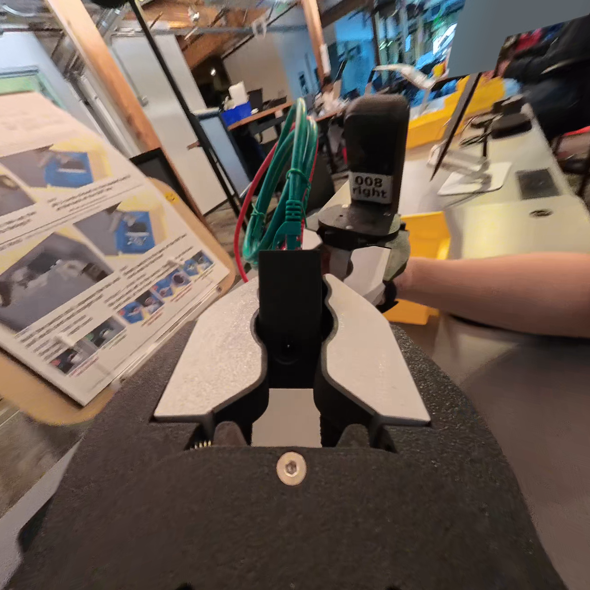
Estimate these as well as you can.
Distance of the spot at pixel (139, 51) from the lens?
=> approx. 160.1 in
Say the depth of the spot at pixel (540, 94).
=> approx. 52.8 in
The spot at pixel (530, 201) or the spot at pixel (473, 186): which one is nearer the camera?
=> the spot at pixel (530, 201)
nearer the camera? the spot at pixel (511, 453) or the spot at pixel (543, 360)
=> the spot at pixel (511, 453)
